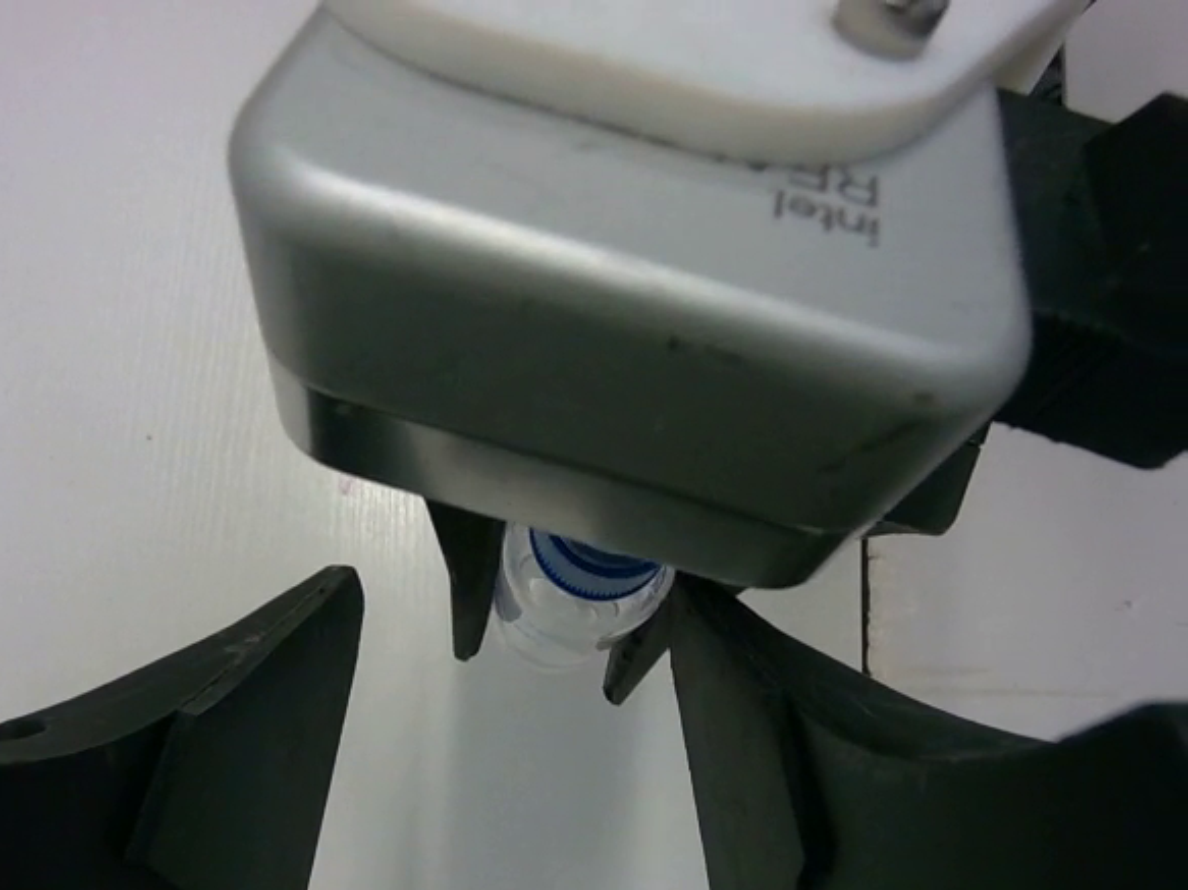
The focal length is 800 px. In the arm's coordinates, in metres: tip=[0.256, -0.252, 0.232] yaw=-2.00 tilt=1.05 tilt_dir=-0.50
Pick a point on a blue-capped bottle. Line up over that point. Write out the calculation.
Blue-capped bottle: pixel (569, 599)
Where the gripper would land: (510, 587)
Offset right in the image ≈ 0.008 m
Offset up in the image ≈ -0.003 m
Image right, in the arm's axes = (cos(yaw), sin(yaw)) = (cos(-2.00), sin(-2.00)) = (-0.416, -0.909)
Image up, in the arm's axes = (-sin(yaw), cos(yaw)) = (0.909, -0.416)
Move = offset right * image right + offset up * image up = 0.008 * (-0.416, -0.909) + (-0.003) * (0.909, -0.416) = (-0.006, -0.006) m
Goal = tip + move = (0.256, -0.252) + (-0.006, -0.006) = (0.250, -0.258) m
Length of the move = sqrt((-0.006)^2 + (-0.006)^2) = 0.008 m
Lined up before the move (within 0.02 m)? 0.008 < 0.02, so yes
